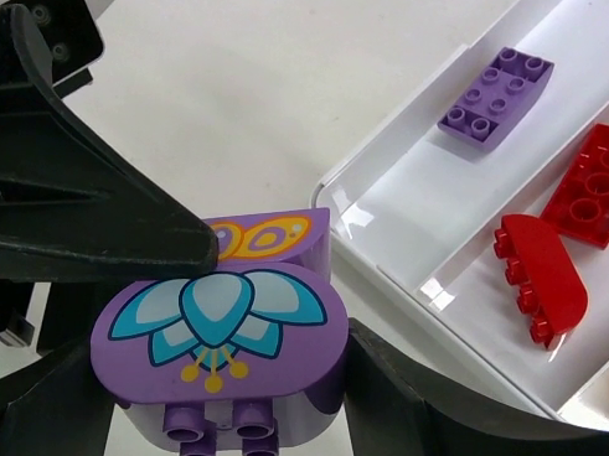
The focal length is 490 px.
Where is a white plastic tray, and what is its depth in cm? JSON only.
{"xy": [419, 201], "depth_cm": 29.6}
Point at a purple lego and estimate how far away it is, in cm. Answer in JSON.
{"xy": [510, 84], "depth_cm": 27.7}
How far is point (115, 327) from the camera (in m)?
0.121
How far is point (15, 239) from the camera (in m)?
0.125
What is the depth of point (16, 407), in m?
0.083
